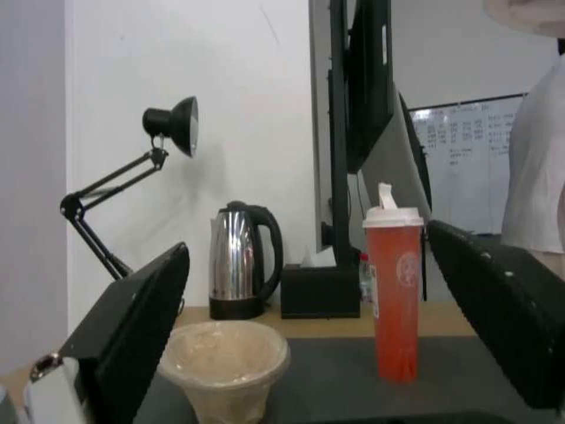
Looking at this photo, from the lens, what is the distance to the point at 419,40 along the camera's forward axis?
274.1 centimetres

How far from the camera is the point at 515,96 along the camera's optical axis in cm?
253.9

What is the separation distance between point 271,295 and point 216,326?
0.354 m

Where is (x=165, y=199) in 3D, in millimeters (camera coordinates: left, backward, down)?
(391, -955, -41)

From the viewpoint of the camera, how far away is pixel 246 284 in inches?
29.87

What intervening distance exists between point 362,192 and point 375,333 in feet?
8.513

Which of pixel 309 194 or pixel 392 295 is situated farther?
pixel 309 194

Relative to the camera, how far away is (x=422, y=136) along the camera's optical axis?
2605 mm

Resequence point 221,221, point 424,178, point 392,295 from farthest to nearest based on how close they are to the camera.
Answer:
point 424,178 → point 221,221 → point 392,295

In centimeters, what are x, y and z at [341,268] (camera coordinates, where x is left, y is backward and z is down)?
(-15.5, -74.1, 10.1)

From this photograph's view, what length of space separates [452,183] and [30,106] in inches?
113.58

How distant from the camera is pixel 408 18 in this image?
2770mm

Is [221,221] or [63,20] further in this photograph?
[63,20]

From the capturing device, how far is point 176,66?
37.66 inches

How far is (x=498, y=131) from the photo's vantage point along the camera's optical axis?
8.320 feet

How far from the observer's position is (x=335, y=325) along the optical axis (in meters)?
0.672

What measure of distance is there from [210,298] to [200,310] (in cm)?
13.3

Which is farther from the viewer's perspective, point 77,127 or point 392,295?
point 77,127

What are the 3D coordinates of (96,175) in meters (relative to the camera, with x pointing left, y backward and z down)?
(0.647, -0.992, -0.106)

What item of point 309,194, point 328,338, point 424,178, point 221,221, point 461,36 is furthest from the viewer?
point 461,36

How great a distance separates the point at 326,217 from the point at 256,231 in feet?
7.260

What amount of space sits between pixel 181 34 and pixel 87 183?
50.9 centimetres

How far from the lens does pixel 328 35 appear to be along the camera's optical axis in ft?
9.750
